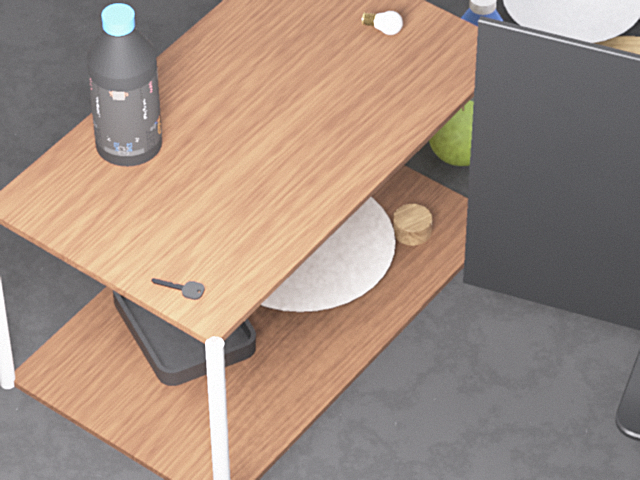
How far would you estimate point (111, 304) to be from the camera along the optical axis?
2651mm

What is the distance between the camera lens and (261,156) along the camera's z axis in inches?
95.98

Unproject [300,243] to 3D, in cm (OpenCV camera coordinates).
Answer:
(-1.9, 0.3, 235.7)

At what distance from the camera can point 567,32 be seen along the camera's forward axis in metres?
2.94

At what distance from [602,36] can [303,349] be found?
59.8 cm

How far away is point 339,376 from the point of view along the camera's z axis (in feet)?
8.47

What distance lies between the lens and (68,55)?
9.618 ft

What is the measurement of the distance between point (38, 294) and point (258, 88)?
365mm

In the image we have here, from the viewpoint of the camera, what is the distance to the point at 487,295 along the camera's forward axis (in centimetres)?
266.8

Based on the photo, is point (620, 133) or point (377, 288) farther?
point (377, 288)

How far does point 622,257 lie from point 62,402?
0.60 metres

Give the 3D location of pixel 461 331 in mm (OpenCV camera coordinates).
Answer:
(152, 98, 2633)

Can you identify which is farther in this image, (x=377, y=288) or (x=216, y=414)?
(x=377, y=288)

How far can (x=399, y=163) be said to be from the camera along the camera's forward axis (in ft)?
7.97

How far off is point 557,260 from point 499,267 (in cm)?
6.9

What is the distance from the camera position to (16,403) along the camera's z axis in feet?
8.43

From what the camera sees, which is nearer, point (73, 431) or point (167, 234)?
point (167, 234)

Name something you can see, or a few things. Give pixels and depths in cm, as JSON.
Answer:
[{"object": "cylinder", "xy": [412, 224], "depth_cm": 269.7}, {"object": "bottle", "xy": [124, 91], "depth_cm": 235.4}]
